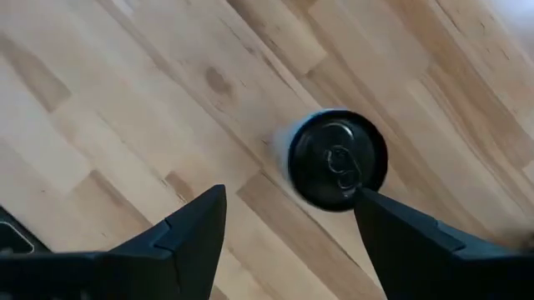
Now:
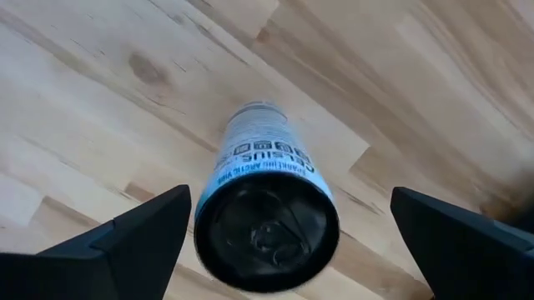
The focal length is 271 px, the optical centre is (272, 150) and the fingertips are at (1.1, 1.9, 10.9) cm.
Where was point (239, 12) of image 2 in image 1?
[296, 55]
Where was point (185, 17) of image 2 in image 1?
[257, 50]
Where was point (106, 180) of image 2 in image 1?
[152, 165]
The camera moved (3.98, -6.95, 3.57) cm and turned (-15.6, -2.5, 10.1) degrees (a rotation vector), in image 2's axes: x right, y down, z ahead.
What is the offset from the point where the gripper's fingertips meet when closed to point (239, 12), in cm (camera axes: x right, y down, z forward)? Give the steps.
Match in image 1: (296, 55)
Lens distortion: small
Without the rotation = (296, 55) rotated by (15.6, 2.5, -10.1) degrees = (286, -44)
Parallax in y = -44 - 12 = -56 px
Pixels from centre = -44 - 150 = -194 px
Depth = (focal length × move down - pixels from centre × move ahead) / parallax = (271 × (-6.95) - (-194) × 3.57) / (-56) = (-1883.45 - (-692.58)) / (-56) = -1190.87 / (-56) = 21.3 cm
Right of the camera = (x - centre x) × depth / focal length = (239 - 272) × 21.3 / 271 = -2.6 cm
Down from the camera = (y - centre y) × depth / focal length = (12 - 150) × 21.3 / 271 = -10.8 cm
From the fingertips = (right, down, depth) - fingertips = (-2.6, -10.8, 21.3) - (1.1, 1.9, 10.9) = (-3.7, -12.7, 10.4) cm
Would the fingertips close on that exact spot? no
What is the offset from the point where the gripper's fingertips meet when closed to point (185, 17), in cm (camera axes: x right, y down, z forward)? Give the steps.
Match in image 1: (257, 50)
Lens distortion: small
Without the rotation = (257, 50) rotated by (15.6, 2.5, -10.1) degrees = (240, -41)
Parallax in y = -41 - 17 = -58 px
Pixels from centre = -41 - 150 = -191 px
Depth = (focal length × move down - pixels from centre × move ahead) / parallax = (271 × (-6.95) - (-191) × 3.57) / (-58) = (-1883.45 - (-681.87)) / (-58) = -1201.58 / (-58) = 20.7 cm
Right of the camera = (x - centre x) × depth / focal length = (185 - 272) × 20.7 / 271 = -6.6 cm
Down from the camera = (y - centre y) × depth / focal length = (17 - 150) × 20.7 / 271 = -10.2 cm
From the fingertips = (right, down, depth) - fingertips = (-6.6, -10.2, 20.7) - (1.1, 1.9, 10.9) = (-7.7, -12.1, 9.8) cm
Would the fingertips close on that exact spot? no
